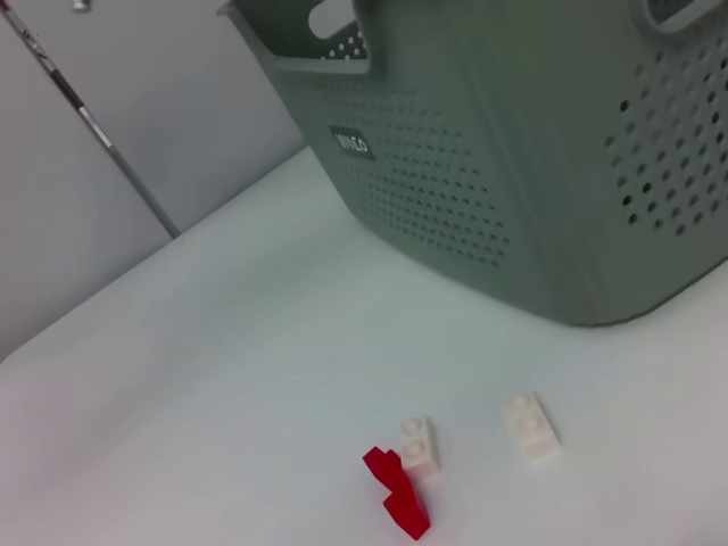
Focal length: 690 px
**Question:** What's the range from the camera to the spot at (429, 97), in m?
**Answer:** 0.309 m, roughly.

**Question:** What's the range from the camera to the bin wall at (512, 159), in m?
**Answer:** 0.293 m, roughly.

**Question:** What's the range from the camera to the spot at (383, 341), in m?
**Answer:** 0.433 m, roughly.

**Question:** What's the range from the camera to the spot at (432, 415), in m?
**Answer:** 0.359 m, roughly.

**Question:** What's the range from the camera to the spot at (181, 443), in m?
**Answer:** 0.452 m, roughly.

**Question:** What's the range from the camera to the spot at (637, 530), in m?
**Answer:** 0.259 m, roughly.

